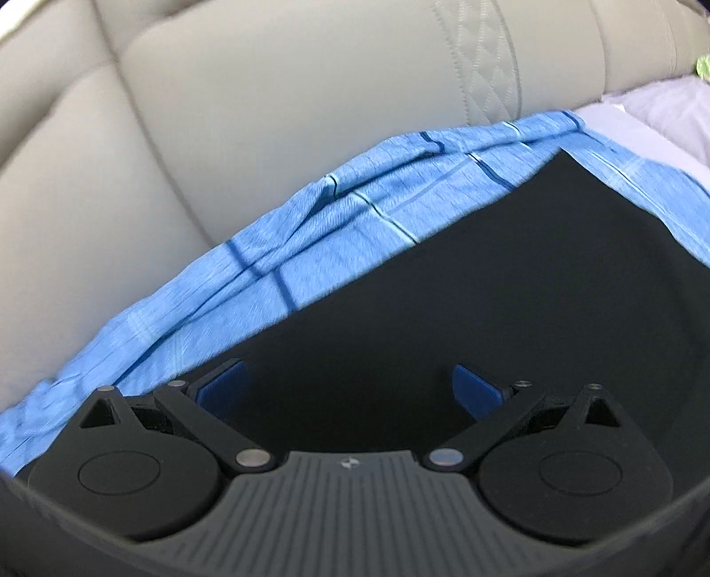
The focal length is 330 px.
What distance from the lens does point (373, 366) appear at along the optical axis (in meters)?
0.19

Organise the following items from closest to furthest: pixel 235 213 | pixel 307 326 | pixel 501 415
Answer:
pixel 501 415
pixel 307 326
pixel 235 213

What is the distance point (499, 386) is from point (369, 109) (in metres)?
0.27

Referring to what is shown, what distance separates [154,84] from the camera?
0.765ft

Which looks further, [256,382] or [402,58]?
[402,58]

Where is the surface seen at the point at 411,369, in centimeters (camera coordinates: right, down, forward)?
(3.4, 5.1, 18.0)

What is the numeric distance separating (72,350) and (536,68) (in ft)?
2.12

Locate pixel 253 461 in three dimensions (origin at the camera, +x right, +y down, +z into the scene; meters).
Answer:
(-0.019, 0.035, 0.054)

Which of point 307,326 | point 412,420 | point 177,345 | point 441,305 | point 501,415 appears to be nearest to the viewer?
point 501,415

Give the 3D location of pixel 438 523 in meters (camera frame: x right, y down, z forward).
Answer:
(0.013, 0.037, 0.038)

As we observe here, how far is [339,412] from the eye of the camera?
0.583ft

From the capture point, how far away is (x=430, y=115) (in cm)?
29.0

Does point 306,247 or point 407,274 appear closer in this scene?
point 407,274

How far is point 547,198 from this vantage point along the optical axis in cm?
22.1

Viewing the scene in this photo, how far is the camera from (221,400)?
0.340 feet

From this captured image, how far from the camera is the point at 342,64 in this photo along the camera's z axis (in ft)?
0.83

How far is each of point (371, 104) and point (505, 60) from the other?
17.0cm

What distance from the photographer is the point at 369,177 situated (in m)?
0.27

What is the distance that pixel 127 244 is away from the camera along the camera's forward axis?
0.868ft

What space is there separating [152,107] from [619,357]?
1.353 feet

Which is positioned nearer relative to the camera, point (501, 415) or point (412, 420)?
point (501, 415)

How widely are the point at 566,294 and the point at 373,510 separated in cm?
18.2

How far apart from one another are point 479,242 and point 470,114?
17.3 cm
